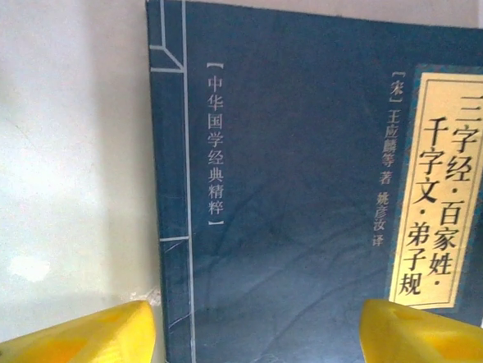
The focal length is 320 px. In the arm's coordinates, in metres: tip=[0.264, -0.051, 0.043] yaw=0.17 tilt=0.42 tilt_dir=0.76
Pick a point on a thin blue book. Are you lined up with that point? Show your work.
Thin blue book: at (334, 159)
Spot straight below the gripper: (238, 288)
Gap right in the image ≈ 0.033 m
Gap up in the image ≈ 0.042 m
Image right, in the arm's axes = (cos(yaw), sin(yaw)) = (cos(0.17), sin(0.17)) = (0.986, 0.169)
Image up, in the arm's axes = (-sin(yaw), cos(yaw)) = (-0.169, 0.986)
Move = gap right · image right + gap up · image up = 0.033 · (0.986, 0.169) + 0.042 · (-0.169, 0.986) = (0.025, 0.047) m
Goal = tip + move = (0.264, -0.051) + (0.025, 0.047) = (0.289, -0.004) m
Length of the move = √(0.025² + 0.047²) = 0.053 m
Lined up (within 0.02 m)? 0.053 ≥ 0.02, so no
